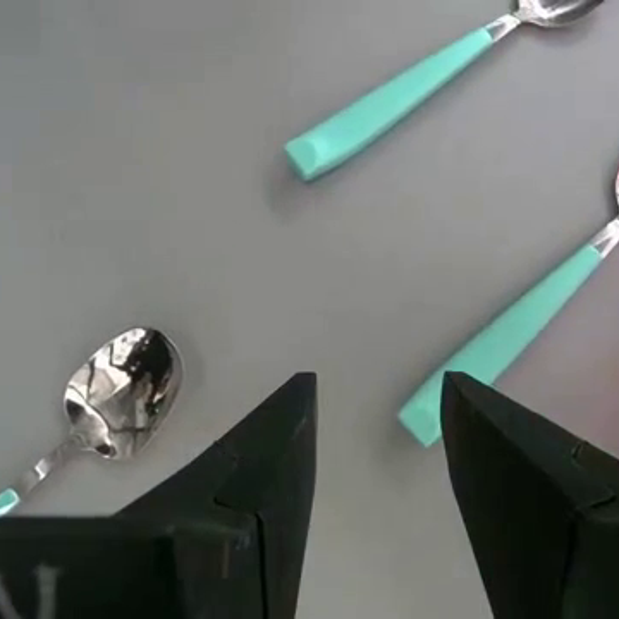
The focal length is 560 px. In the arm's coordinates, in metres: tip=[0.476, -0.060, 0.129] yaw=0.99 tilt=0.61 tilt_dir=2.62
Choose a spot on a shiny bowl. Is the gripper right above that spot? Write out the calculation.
Shiny bowl: pixel (122, 387)
Going straight down, the gripper lands at: (378, 426)
Gap right in the image ≈ -0.098 m
Gap up in the image ≈ 0.015 m
Image right, in the arm's axes = (cos(yaw), sin(yaw)) = (cos(0.99), sin(0.99)) = (0.549, 0.836)
Image up, in the arm's axes = (-sin(yaw), cos(yaw)) = (-0.836, 0.549)
Move = gap right · image right + gap up · image up = -0.098 · (0.549, 0.836) + 0.015 · (-0.836, 0.549) = (-0.066, -0.074) m
New position = tip + move = (0.476, -0.060) + (-0.066, -0.074) = (0.410, -0.134) m
Length of the move = √((-0.066)² + (-0.074)²) = 0.099 m
Lined up (within 0.02 m)? 0.099 ≥ 0.02, so no
